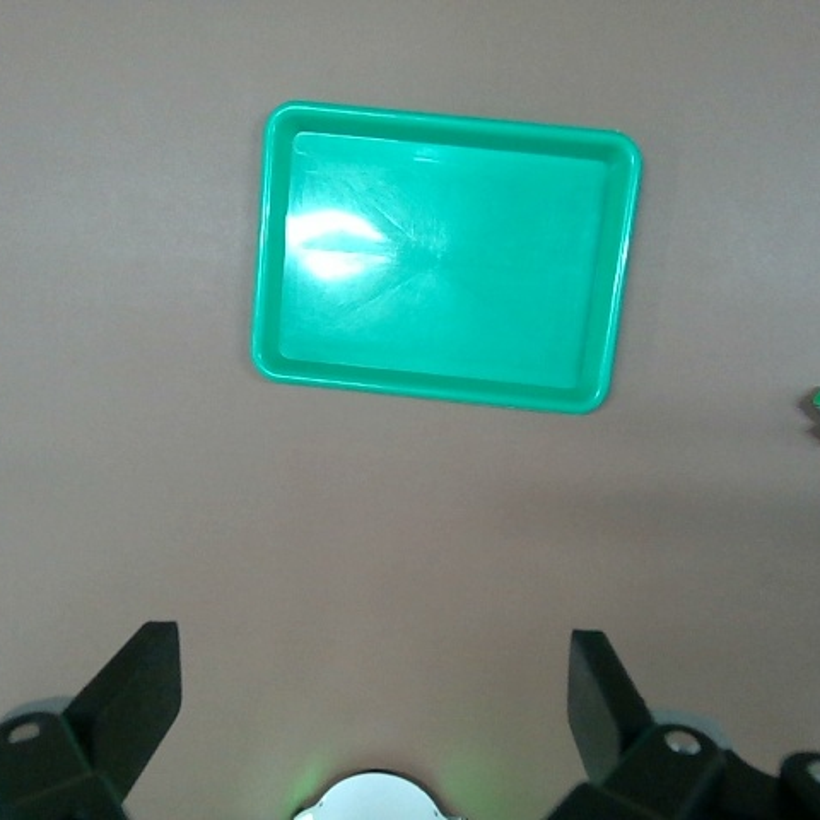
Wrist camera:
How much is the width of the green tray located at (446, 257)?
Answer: I'd estimate 33.7 cm.
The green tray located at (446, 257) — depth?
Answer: That's 62.7 cm.
